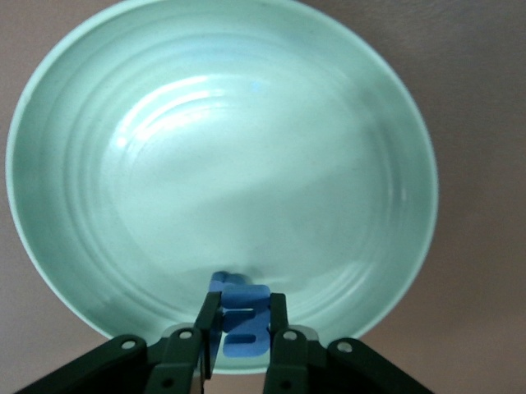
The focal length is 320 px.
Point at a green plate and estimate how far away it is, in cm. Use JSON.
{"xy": [99, 123], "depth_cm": 15.3}
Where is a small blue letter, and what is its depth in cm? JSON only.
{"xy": [244, 315], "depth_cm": 15.1}
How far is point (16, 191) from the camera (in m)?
0.14
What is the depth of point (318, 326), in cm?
19.2
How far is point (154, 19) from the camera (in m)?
0.12
